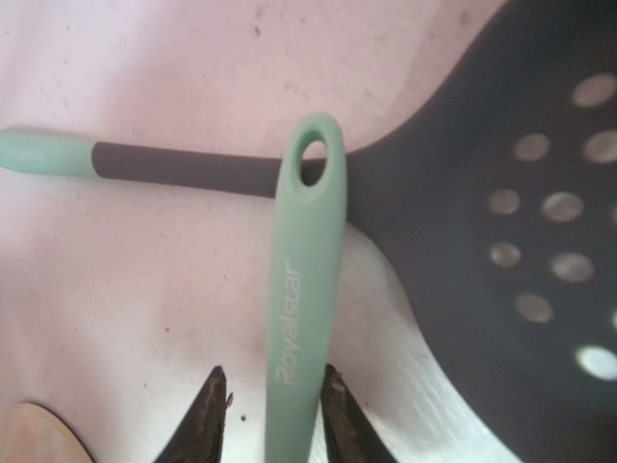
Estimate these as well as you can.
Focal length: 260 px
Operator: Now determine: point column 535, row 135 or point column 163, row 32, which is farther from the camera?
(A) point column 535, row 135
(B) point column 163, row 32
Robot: B
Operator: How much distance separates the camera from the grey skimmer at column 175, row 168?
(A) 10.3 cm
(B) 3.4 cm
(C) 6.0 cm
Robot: A
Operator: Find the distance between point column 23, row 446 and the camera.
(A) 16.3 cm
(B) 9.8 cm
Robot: A
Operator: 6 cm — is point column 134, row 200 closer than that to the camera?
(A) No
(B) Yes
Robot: A
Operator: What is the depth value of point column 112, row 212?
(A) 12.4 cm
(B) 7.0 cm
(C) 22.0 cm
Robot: A
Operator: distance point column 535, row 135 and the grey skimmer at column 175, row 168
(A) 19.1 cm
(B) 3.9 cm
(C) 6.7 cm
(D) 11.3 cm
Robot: D
